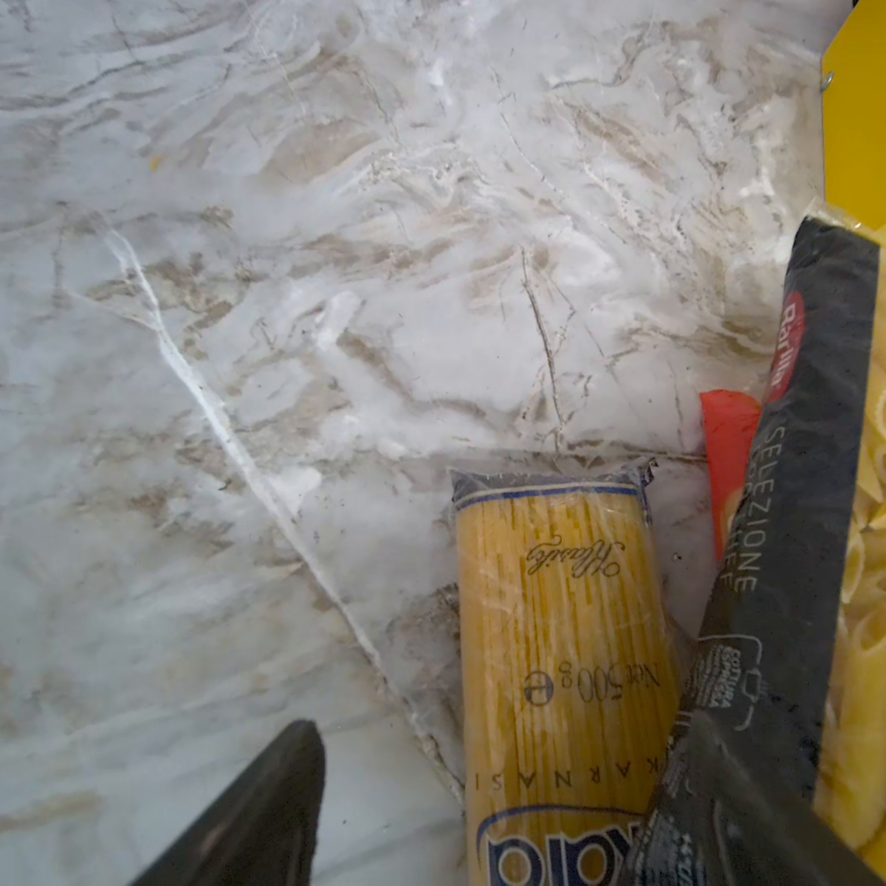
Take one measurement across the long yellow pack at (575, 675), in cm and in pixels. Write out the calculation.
Actual size ≈ 6.8 cm
Endpoints: (464, 680), (675, 672)
Apparent size = √((675 - 464)² + (680 - 672)²) = 211 px
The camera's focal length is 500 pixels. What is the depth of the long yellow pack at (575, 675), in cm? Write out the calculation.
Depth = focal length × actual size / apparent size = 500 × 6.8 / 211 = 16.1 cm
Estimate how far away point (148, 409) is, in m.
0.189
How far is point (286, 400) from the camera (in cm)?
20.0
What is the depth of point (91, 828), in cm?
14.6
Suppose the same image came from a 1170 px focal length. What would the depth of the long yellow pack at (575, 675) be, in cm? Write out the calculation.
Depth = focal length × actual size / apparent size = 1170 × 6.8 / 211 = 37.7 cm
